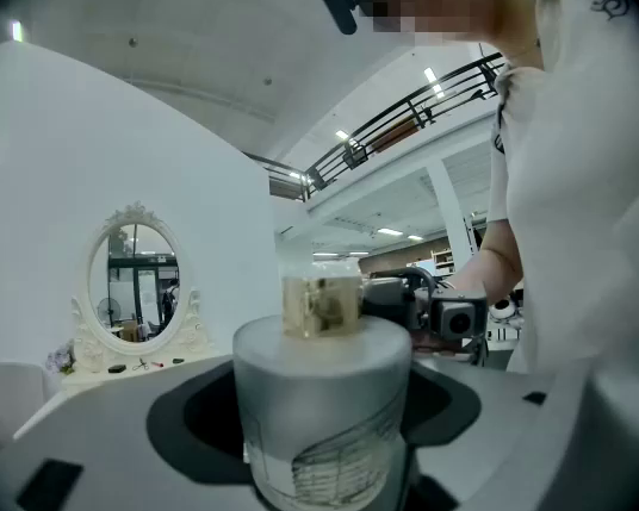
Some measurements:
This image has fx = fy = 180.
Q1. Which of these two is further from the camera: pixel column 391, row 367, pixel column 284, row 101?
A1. Pixel column 284, row 101.

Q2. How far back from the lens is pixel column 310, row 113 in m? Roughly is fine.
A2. 3.4 meters.

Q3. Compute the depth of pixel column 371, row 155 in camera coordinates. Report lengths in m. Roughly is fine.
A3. 2.9 meters.

